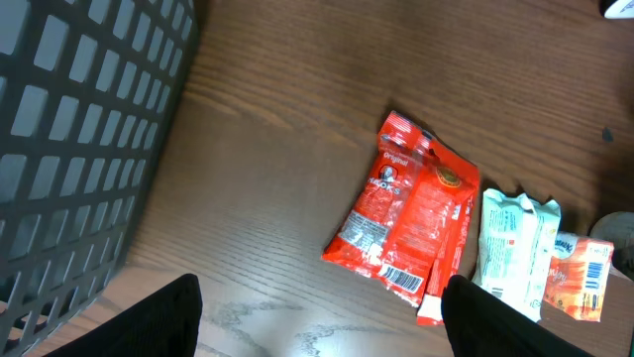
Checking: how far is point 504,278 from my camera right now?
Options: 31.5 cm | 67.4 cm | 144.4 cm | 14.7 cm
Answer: 31.5 cm
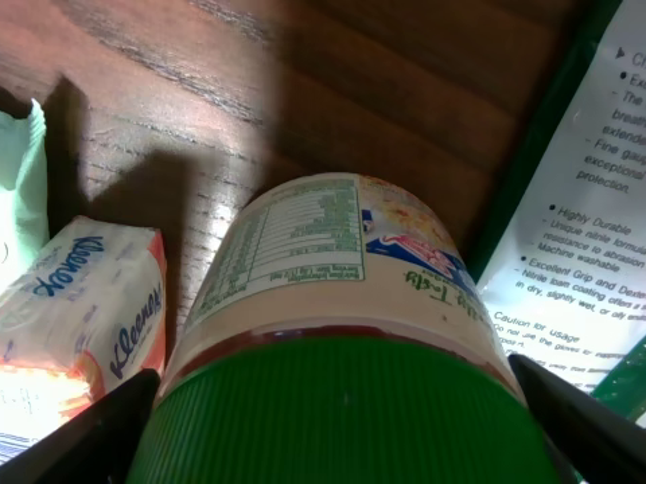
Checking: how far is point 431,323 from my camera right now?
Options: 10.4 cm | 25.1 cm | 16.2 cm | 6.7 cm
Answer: 6.7 cm
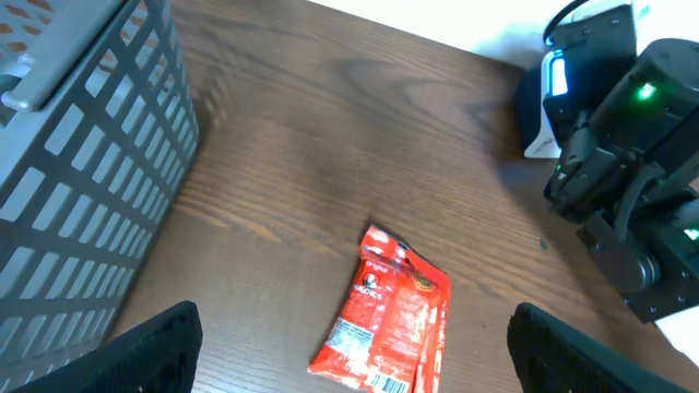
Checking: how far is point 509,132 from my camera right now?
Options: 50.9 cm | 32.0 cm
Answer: 50.9 cm
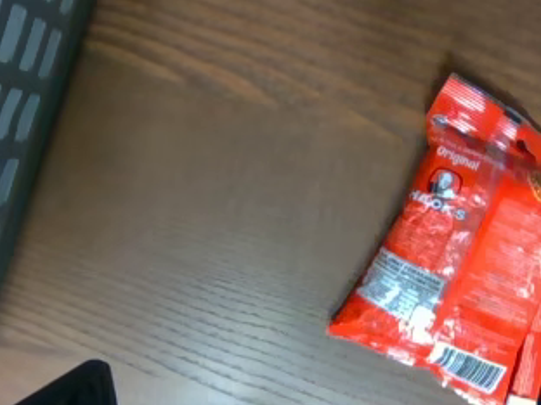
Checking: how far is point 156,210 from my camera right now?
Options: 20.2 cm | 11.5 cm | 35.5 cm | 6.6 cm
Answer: 35.5 cm
